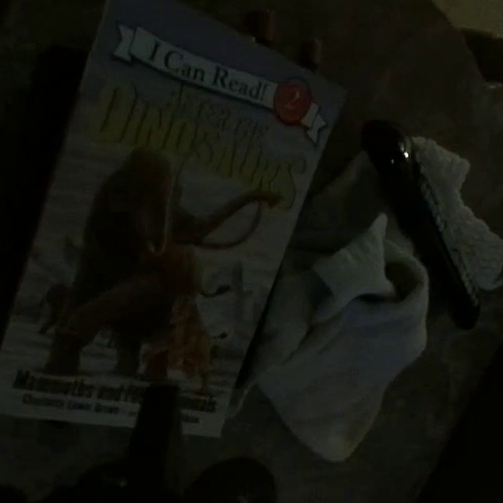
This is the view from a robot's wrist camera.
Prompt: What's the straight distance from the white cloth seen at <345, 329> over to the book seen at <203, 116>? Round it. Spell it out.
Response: Nineteen centimetres.

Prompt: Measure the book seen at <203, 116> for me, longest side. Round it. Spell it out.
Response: Twenty-two centimetres.

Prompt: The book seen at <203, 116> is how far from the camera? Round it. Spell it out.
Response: Thirty-seven centimetres.

